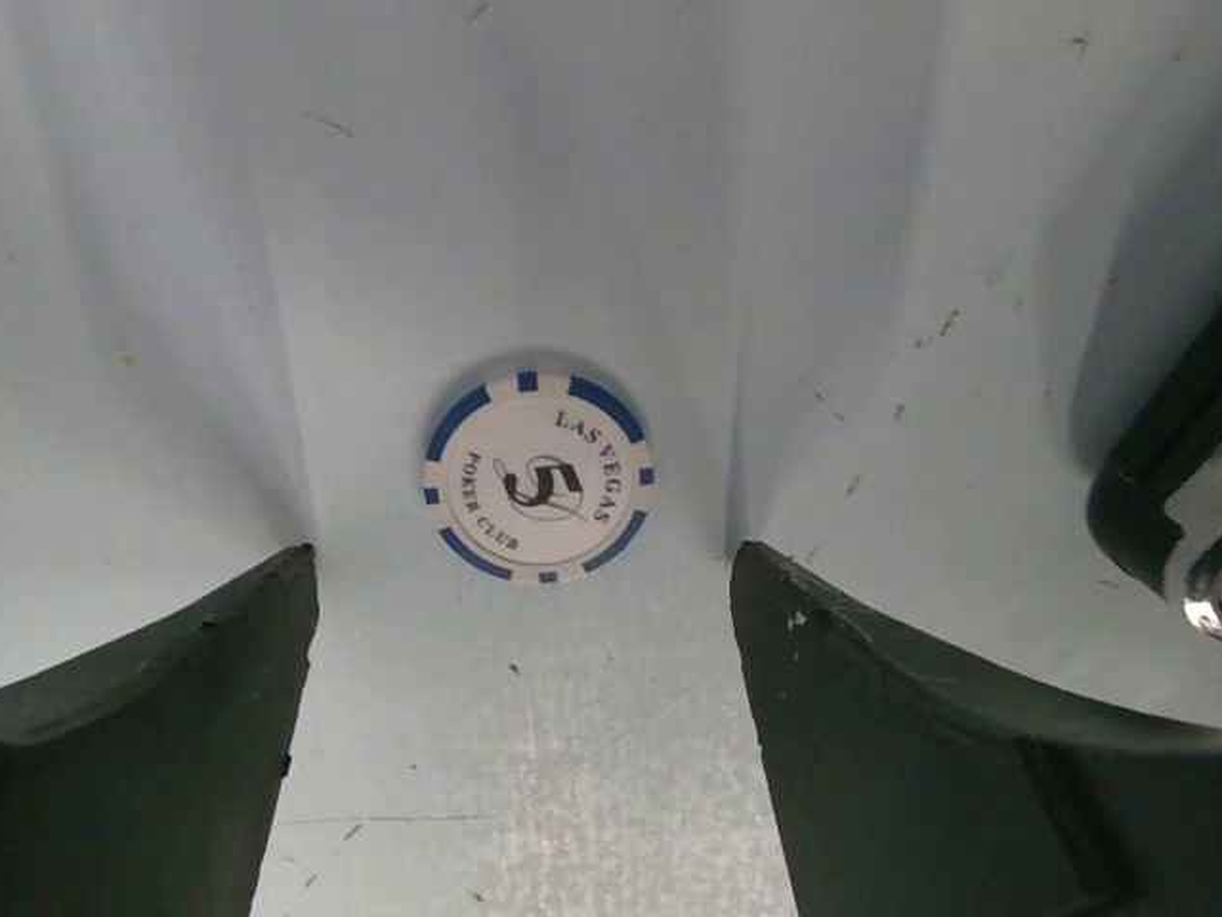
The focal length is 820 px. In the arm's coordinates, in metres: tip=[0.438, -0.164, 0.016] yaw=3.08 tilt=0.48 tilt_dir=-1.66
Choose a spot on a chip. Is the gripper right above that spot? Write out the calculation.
Chip: at (537, 476)
Going straight down, the gripper lands at: (520, 558)
Gap right in the image: about 0.003 m
Gap up in the image: about 0.016 m
Image right, in the arm's axes = (cos(yaw), sin(yaw)) = (cos(3.08), sin(3.08)) = (-0.998, 0.062)
Image up, in the arm's axes = (-sin(yaw), cos(yaw)) = (-0.062, -0.998)
Move = gap right * image right + gap up * image up = 0.003 * (-0.998, 0.062) + 0.016 * (-0.062, -0.998) = (-0.004, -0.016) m
Target = tip + move = (0.438, -0.164) + (-0.004, -0.016) = (0.434, -0.180) m
Length of the move = sqrt((-0.004)^2 + (-0.016)^2) = 0.016 m
Lined up (within 0.02 m)? 0.016 < 0.02, so yes
